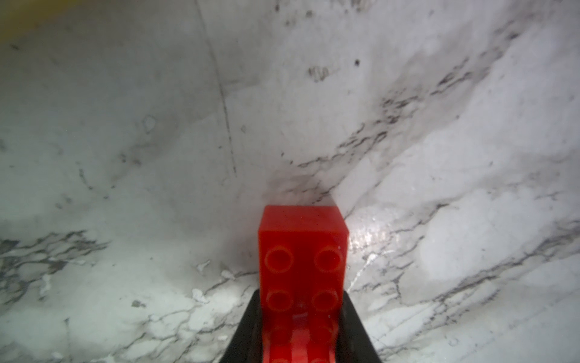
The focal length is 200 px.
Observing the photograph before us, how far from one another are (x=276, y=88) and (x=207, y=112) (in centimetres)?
2.5

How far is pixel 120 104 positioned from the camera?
0.07 metres

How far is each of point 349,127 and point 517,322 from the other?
0.455ft

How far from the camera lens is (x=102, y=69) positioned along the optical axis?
6.3 centimetres

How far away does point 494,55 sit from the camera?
0.07 meters

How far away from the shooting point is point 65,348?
100 mm

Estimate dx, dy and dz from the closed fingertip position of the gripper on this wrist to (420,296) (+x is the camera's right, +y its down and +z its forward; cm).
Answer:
(6.1, 0.1, 0.5)

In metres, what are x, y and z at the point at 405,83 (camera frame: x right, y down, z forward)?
(0.037, -0.032, 0.069)

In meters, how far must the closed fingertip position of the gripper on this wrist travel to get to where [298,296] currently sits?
0.02

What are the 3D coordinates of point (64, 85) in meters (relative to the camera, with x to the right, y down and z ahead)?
(-0.073, -0.030, 0.064)

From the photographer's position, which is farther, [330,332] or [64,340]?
[64,340]

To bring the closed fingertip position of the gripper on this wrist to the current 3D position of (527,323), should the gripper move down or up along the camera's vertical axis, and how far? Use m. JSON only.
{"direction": "down", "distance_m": 0.020}

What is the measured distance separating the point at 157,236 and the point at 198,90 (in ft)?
0.19

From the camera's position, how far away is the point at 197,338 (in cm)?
10.2

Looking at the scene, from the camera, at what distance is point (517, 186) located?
0.08 m

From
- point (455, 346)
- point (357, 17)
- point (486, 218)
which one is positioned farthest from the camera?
point (455, 346)

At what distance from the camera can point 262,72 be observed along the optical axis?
0.216 feet

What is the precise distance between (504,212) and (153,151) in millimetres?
143

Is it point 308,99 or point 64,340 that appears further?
point 64,340

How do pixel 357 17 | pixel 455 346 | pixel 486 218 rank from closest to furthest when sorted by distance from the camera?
pixel 357 17 → pixel 486 218 → pixel 455 346

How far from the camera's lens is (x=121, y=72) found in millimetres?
64

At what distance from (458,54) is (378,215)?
0.06 m

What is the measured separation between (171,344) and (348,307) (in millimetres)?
92

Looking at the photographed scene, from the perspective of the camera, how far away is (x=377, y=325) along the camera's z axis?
10.5 centimetres

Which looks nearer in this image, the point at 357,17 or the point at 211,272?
the point at 357,17

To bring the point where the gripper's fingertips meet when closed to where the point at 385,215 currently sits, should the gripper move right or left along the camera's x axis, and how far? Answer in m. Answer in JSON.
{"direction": "right", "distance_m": 0.037}

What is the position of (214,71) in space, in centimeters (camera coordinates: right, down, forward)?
(-2.6, -3.4, 6.5)
